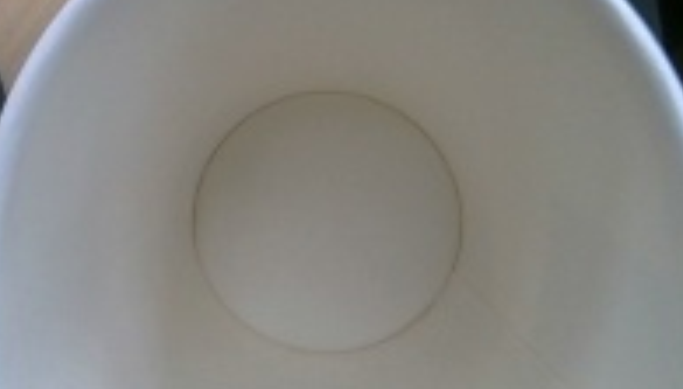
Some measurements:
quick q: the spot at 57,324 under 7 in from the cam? yes
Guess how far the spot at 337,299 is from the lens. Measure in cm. 13.0 cm
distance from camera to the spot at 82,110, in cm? 7.6 cm
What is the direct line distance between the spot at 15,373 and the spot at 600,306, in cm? 6.3 cm
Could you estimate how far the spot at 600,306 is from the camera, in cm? 8.8 cm
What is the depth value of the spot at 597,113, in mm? 84 mm
